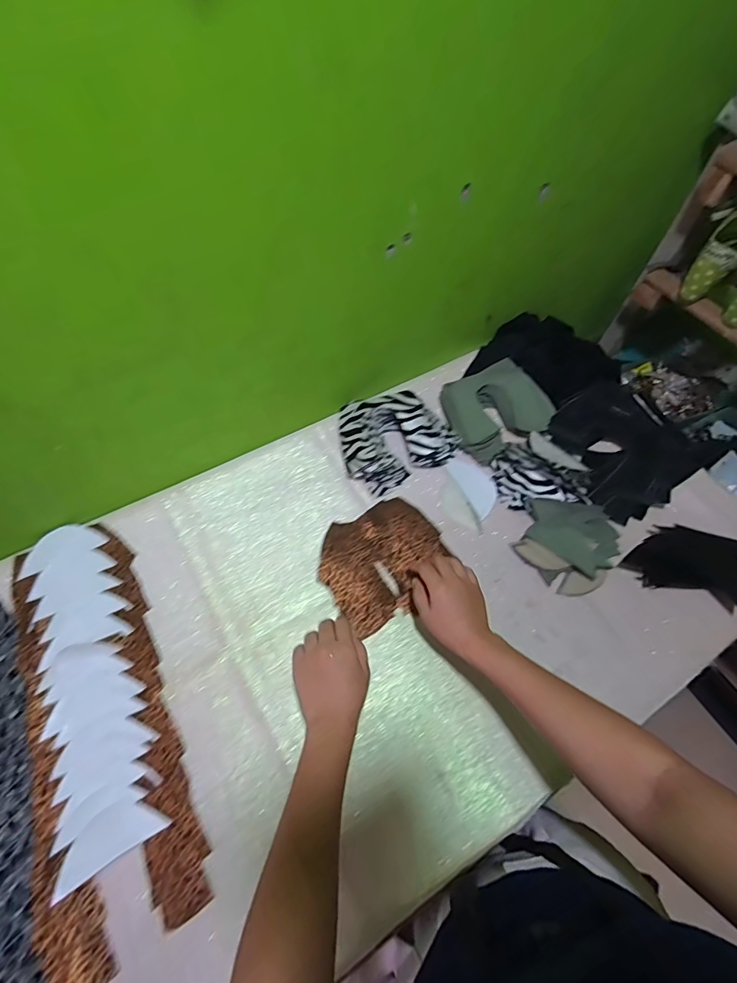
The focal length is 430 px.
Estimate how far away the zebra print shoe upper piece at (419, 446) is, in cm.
69.8
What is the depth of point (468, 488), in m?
0.68
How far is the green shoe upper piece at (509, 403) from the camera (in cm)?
73.4
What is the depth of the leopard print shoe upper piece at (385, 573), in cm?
61.3
